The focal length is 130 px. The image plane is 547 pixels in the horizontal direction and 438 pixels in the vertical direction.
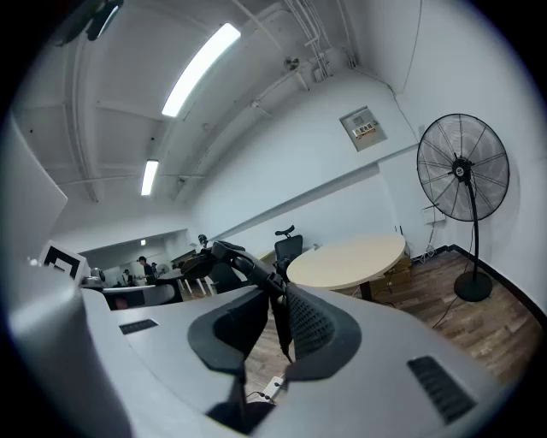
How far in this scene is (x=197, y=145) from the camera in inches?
88.49

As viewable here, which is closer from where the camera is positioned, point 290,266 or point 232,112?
point 290,266

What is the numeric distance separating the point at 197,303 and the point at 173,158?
3388 mm

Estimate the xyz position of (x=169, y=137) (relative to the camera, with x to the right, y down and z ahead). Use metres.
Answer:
(-1.902, -1.515, 1.705)

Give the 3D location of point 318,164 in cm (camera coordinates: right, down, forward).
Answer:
(63.3, -83.6, 177.1)

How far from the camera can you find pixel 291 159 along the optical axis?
6.420 feet

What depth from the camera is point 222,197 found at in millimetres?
2912

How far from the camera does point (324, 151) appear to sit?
1691mm

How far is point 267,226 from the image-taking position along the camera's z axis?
96.48 inches

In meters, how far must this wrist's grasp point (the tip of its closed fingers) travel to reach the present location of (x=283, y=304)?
0.023

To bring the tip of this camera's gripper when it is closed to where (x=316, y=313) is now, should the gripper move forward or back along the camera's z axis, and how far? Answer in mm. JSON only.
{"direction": "back", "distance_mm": 40}

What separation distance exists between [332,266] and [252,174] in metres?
2.127

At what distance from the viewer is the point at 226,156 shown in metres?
2.658

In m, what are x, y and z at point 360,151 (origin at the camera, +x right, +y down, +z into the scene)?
(1.149, -0.943, 1.451)

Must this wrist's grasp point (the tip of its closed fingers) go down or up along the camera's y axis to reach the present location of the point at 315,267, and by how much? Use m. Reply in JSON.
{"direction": "down", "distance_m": 0.309}

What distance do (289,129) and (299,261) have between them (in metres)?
2.014

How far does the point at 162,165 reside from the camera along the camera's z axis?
6.976 feet

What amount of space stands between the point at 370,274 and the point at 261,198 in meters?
2.058

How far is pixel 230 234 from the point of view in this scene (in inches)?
119.85

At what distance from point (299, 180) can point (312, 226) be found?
74.5cm

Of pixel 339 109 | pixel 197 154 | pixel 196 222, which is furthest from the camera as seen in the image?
pixel 196 222

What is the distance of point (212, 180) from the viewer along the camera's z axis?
3037mm

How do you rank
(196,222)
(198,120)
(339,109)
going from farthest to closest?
1. (196,222)
2. (198,120)
3. (339,109)

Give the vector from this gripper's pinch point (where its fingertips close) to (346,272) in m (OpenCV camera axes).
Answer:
(0.435, 0.254, 0.589)

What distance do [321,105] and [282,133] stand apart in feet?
2.563

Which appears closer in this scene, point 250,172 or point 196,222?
point 250,172

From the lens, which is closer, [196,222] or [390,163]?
[390,163]
